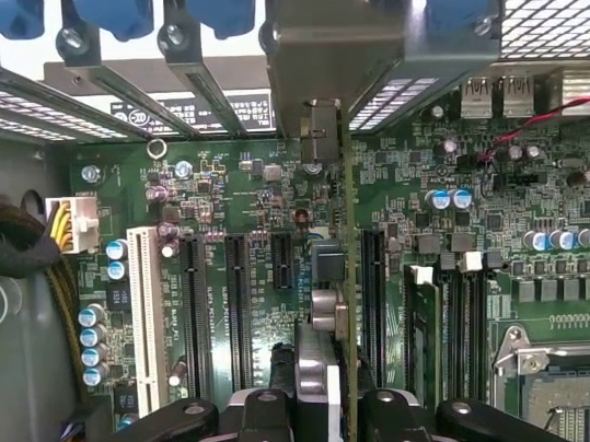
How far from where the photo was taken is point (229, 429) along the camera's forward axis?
9.7 cm

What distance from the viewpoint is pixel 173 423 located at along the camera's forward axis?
91 millimetres

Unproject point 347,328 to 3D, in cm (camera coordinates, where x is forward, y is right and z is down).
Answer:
(11.7, 1.4, 2.9)

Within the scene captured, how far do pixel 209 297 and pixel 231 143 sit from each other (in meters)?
0.07

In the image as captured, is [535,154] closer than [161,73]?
No

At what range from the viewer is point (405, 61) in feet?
0.29

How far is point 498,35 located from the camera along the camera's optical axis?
8.7cm

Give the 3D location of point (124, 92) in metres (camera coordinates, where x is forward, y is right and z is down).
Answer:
(0.111, -0.044, -0.033)

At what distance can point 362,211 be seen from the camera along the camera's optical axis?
0.20 metres

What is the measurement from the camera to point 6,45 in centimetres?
8.5

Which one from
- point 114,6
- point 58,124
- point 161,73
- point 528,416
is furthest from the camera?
point 528,416

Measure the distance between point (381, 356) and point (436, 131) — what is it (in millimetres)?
105

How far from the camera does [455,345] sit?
0.20m

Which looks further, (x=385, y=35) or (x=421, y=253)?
(x=421, y=253)

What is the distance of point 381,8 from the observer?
8.3 centimetres

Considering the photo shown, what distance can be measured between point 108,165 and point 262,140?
70 millimetres

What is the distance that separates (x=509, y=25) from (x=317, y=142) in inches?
2.62

